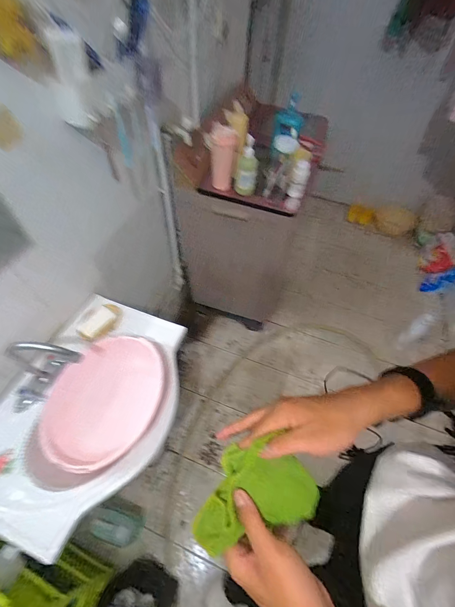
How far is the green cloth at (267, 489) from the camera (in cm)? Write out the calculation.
Edges: (191, 532), (315, 481)
True size ≈ 14.2 cm
Apparent size = √((315 - 191)² + (532 - 481)²) = 134 px
Focal length ≈ 280 px
Distance from the camera = focal length · true size / apparent size = 280 · 14.2 / 134 = 29.7 cm
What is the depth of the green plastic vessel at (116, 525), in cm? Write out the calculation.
Edges: (89, 527), (143, 527)
True size ≈ 20.9 cm
Apparent size = 143 - 89 = 54 px
Distance from the camera = focal length · true size / apparent size = 280 · 20.9 / 54 = 108.4 cm
